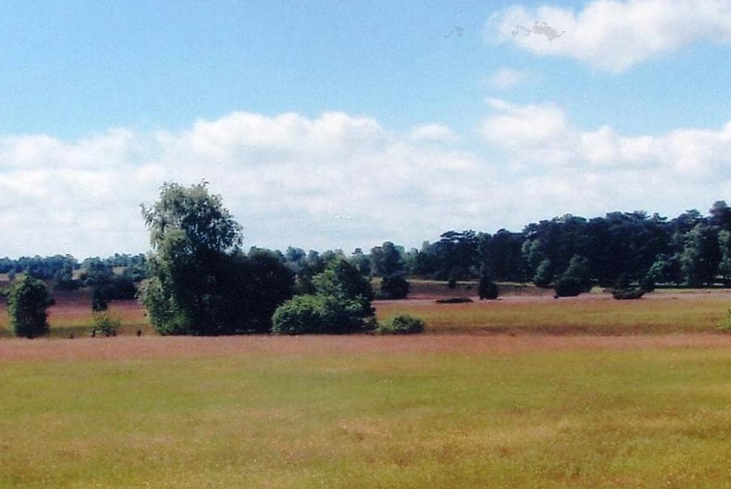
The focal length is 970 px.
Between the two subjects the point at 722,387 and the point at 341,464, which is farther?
the point at 722,387

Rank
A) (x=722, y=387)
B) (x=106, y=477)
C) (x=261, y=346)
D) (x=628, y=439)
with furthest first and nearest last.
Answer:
(x=261, y=346) → (x=722, y=387) → (x=628, y=439) → (x=106, y=477)

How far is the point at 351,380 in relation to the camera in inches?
1937

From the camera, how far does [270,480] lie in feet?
81.7

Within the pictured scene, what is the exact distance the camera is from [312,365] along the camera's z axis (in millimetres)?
57018

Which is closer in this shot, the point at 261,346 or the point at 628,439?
the point at 628,439

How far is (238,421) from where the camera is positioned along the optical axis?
117 feet

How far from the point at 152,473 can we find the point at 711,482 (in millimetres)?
14450

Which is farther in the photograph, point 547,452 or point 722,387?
point 722,387

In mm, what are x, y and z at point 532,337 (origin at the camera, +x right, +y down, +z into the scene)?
(12680, 7303, 76191)

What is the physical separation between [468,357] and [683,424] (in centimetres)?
2651

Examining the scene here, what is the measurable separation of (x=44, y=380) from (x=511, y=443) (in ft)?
92.6

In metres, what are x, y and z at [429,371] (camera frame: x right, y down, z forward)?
(3.39, 6.94, 52.95)

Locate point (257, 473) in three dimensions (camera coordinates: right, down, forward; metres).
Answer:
(-2.92, 6.25, 25.82)

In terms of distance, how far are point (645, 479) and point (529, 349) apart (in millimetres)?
40017

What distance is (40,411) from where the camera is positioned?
37.8 meters

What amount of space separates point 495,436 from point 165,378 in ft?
77.2

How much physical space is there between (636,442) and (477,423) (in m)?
5.86

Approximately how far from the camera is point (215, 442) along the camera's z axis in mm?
30921

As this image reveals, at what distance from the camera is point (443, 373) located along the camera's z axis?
5213 centimetres

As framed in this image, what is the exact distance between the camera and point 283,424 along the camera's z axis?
115 feet

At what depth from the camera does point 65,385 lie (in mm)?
46784

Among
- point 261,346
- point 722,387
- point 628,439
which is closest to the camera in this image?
point 628,439
